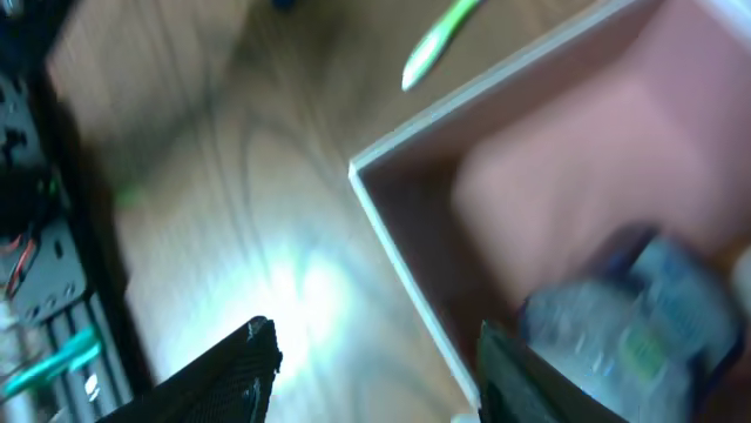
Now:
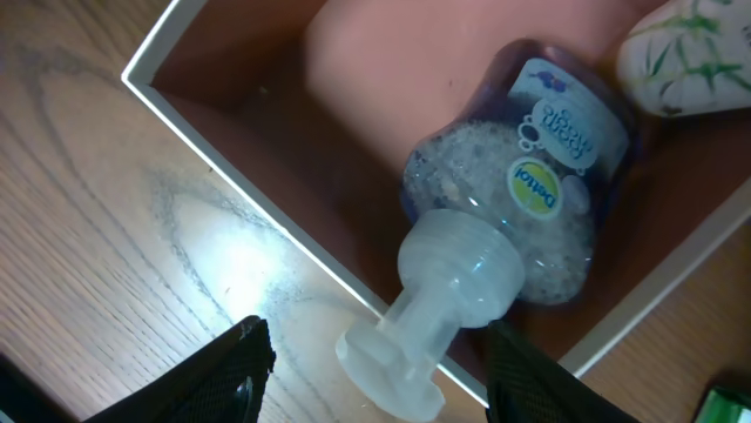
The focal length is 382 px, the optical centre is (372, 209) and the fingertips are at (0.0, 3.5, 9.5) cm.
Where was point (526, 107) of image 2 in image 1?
[643, 285]
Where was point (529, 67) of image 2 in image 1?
[650, 249]
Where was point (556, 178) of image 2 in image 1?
[662, 353]
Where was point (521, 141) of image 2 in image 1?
[636, 311]
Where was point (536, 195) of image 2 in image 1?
[642, 362]
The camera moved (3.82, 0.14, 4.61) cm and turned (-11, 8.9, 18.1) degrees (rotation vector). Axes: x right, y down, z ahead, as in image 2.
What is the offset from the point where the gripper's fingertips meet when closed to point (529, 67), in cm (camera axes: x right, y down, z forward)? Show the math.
In image 1: (650, 249)
Lens distortion: small
Corrected for the turn = (650, 249) rotated by (11, -8.9, -18.1) degrees = (560, 103)
Shift in y = 103 − 67 = 36 px
Pixels from centre = 103 − 209 = -106 px
Depth = (focal length × move down − pixels from centre × move ahead) / shift = (382 × 0.14 − (-106) × 4.61) / 36 = (53.48 − (-488.66)) / 36 = 542.14 / 36 = 15.1 cm
Right of the camera = (x − centre x) × depth / focal length = (529 − 372) × 15.1 / 382 = 6.2 cm
Down from the camera = (y − centre y) × depth / focal length = (67 − 209) × 15.1 / 382 = -5.6 cm
Offset = (right, down, depth) − fingertips = (6.2, -5.6, 15.1) − (0.0, 3.5, 9.5) = (6.2, -9.1, 5.6) cm
Between the fingers? no
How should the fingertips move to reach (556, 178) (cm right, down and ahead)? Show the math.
In image 1: (662, 353)
Lens distortion: small, but the parallax is too slight for a reliable depth
Depth ≈ 13.6 cm
Right of the camera = (x − centre x) × depth / focal length = (556 − 372) × 13.6 / 382 = 6.6 cm
Down from the camera = (y − centre y) × depth / focal length = (178 − 209) × 13.6 / 382 = -1.1 cm
Offset = (right, down, depth) − fingertips = (6.6, -1.1, 13.6) − (0.0, 3.5, 9.5) = (6.6, -4.6, 4.1) cm
Between the fingers? no
